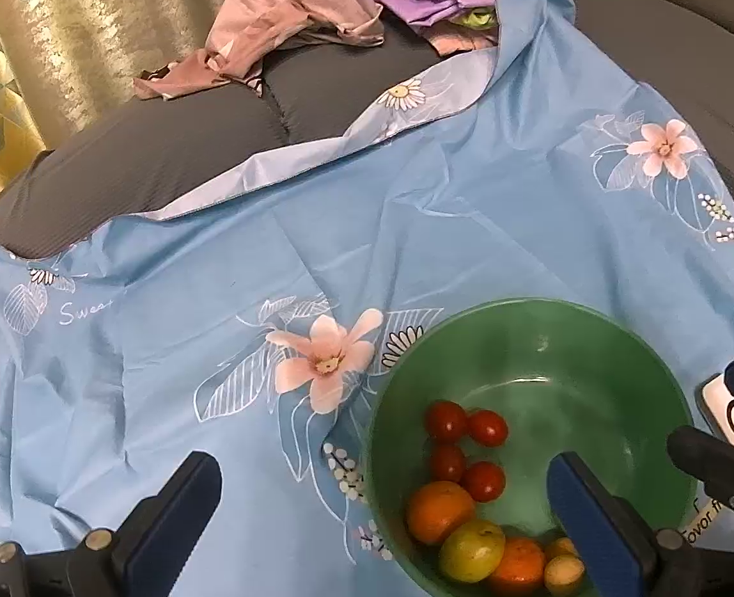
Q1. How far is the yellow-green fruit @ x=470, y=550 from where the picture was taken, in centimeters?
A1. 17.3 cm

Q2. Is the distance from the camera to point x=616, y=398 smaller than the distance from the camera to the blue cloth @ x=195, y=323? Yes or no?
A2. Yes

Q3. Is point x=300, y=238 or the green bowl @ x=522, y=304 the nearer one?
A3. The green bowl @ x=522, y=304

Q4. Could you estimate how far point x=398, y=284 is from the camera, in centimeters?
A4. 37.8 cm

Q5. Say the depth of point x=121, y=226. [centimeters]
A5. 42.6 cm

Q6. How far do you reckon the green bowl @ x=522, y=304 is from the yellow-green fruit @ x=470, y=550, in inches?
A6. 6.4 in

